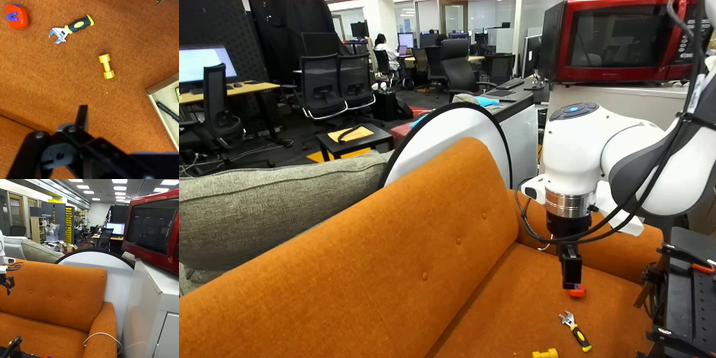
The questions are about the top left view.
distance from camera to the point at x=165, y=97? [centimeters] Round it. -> Depth: 53 cm.
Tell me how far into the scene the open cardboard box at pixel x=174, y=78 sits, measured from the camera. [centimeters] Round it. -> 49 cm, roughly.
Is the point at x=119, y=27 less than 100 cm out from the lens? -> Yes
